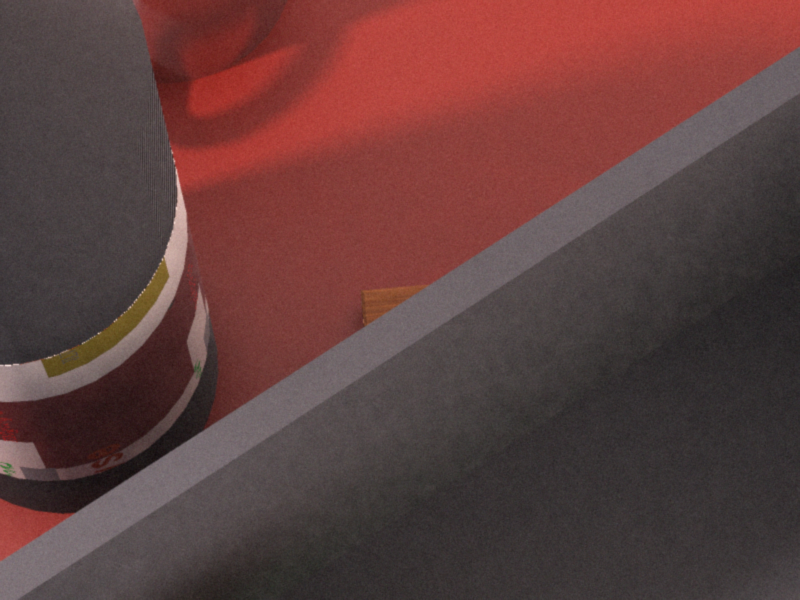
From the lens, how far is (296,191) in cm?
89.4

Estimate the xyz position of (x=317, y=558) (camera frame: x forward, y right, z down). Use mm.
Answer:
(842, -24, 74)

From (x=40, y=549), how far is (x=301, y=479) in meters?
0.087

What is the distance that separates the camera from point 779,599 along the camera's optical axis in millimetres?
853

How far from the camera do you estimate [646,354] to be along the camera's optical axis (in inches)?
34.45

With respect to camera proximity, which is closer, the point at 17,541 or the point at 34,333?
the point at 34,333

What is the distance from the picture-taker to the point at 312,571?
852 millimetres

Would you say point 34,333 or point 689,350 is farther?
point 689,350

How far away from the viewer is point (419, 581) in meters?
0.855

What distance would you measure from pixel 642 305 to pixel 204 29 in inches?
6.28

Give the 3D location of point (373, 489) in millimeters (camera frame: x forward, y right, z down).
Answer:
(810, -7, 52)

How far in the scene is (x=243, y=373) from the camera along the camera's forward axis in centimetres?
87.7

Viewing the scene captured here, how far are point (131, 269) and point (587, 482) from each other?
0.209m

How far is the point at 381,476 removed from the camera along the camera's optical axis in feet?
2.631

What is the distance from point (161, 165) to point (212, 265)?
0.648ft

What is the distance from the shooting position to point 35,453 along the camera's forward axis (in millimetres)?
797

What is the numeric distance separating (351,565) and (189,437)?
6.0cm

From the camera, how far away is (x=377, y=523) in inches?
33.46

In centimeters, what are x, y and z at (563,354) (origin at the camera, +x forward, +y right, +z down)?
(80.9, 4.5, 1.5)

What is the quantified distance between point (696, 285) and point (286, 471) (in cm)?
15.9
